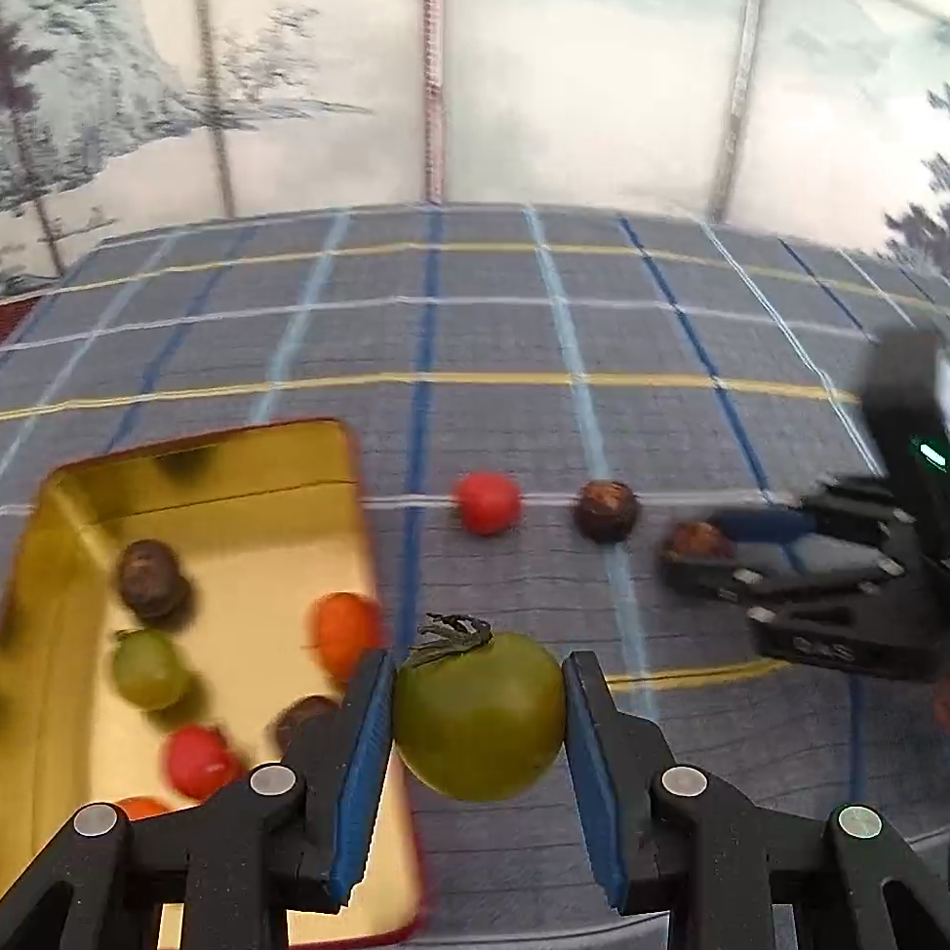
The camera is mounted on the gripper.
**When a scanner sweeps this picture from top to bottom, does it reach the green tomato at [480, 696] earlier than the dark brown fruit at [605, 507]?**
no

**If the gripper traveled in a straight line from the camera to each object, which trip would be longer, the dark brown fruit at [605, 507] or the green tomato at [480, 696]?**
the dark brown fruit

